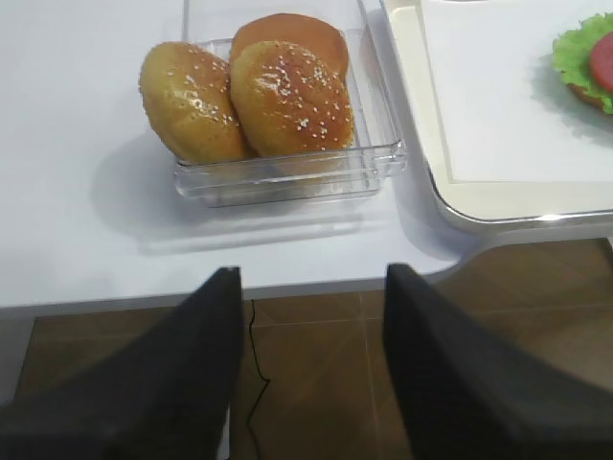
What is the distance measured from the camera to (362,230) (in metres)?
0.30

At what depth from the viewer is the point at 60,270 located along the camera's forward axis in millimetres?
286

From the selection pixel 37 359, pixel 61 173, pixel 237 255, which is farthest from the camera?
pixel 37 359

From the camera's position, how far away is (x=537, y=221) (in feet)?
0.93

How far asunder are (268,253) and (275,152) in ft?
0.21

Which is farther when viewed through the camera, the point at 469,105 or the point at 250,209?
the point at 469,105

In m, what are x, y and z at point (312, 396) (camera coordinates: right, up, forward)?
(0.011, -0.393, 0.986)

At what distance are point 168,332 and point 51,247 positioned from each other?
25.2 centimetres

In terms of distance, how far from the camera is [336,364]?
1.02 metres

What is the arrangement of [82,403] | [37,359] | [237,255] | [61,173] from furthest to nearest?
[37,359]
[61,173]
[237,255]
[82,403]

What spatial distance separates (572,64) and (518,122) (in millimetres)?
67

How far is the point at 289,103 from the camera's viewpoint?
0.885 feet

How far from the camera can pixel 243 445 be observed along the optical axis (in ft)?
3.05

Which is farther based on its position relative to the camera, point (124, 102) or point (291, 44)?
point (124, 102)

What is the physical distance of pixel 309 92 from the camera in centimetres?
27.7

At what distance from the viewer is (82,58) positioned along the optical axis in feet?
1.33

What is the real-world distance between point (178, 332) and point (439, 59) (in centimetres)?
37.3

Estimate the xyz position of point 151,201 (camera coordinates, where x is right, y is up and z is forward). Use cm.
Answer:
(-10.5, 0.4, 31.6)

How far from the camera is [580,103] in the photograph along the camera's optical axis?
365mm

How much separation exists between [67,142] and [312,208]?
19.1cm

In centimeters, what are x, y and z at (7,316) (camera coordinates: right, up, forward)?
(-17.8, -6.4, 28.1)

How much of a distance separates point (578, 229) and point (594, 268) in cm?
102.9
